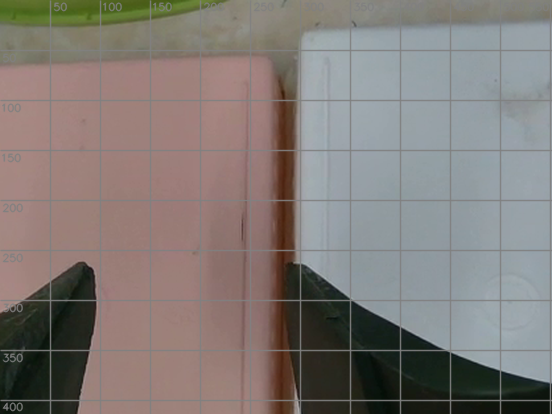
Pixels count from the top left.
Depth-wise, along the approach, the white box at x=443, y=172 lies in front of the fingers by 86 mm.
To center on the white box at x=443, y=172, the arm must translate right.
